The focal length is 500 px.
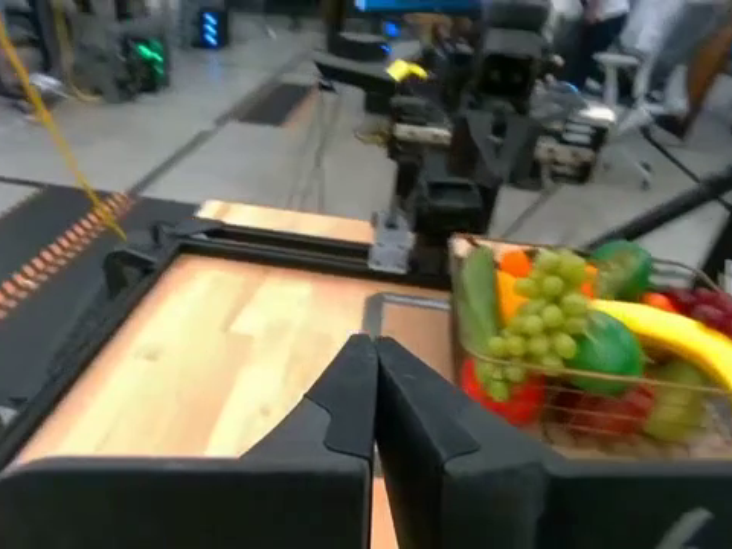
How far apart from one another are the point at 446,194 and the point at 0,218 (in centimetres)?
250.8

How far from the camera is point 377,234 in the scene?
78.0 centimetres

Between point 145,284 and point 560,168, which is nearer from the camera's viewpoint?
point 560,168

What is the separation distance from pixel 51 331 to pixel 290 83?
3943mm

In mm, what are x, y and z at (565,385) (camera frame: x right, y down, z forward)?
(170, 95, 437)

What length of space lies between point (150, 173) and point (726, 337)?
9.880 feet

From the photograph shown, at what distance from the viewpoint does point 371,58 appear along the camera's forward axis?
4.351 feet

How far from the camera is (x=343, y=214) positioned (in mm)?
2724

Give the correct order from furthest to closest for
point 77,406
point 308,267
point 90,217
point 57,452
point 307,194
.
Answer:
point 307,194 > point 90,217 > point 308,267 > point 77,406 > point 57,452

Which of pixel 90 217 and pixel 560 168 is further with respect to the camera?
pixel 90 217

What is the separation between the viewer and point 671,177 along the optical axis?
3651 millimetres

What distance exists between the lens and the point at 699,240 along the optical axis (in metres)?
2.95

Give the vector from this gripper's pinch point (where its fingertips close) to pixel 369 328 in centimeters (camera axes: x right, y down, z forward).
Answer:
(0.2, 4.8, 51.1)

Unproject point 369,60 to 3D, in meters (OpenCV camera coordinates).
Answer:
(0.008, -0.572, 1.327)

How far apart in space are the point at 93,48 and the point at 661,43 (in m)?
4.22

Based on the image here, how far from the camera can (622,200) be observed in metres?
3.25

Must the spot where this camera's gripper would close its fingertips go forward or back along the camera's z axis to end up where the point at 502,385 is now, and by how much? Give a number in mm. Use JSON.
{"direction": "forward", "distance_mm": 327}

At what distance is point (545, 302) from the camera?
1.391 ft

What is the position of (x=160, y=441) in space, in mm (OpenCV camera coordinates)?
(-192, 156, 444)

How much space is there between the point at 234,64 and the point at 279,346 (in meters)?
5.38

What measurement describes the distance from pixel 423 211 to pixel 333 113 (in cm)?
362.3

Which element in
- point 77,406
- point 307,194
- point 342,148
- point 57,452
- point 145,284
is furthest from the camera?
point 342,148

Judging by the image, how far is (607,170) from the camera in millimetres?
3700

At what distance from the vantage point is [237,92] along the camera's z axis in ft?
14.82

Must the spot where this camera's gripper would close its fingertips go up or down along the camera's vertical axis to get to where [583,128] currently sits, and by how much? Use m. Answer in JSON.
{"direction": "up", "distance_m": 0.144}

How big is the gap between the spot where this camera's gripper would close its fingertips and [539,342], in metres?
0.34

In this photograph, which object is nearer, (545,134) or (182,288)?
(545,134)
